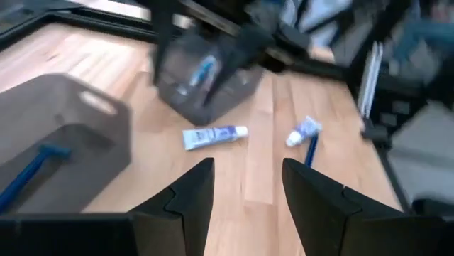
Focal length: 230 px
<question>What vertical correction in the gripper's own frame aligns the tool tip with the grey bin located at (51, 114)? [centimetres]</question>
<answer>Down: 3.2 centimetres.</answer>
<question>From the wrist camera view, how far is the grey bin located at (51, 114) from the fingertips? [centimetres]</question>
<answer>Approx. 33.1 centimetres.</answer>
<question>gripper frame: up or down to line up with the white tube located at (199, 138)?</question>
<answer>Down.</answer>
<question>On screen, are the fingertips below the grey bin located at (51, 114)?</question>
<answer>Yes.</answer>
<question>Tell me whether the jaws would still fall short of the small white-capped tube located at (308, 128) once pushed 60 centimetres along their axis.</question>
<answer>No.</answer>
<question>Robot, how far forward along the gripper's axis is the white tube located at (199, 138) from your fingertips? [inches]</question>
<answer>Approx. 9.2 inches.</answer>
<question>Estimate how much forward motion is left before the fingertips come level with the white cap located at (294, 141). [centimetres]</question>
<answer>Approx. 25.6 centimetres.</answer>
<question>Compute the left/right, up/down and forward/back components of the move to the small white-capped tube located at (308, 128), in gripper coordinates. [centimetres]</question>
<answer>Right: 13.3 centimetres, then down: 8.4 centimetres, then forward: 29.6 centimetres.</answer>
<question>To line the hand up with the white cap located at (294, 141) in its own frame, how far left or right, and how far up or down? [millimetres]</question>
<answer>Right: 97 millimetres, then down: 92 millimetres.</answer>
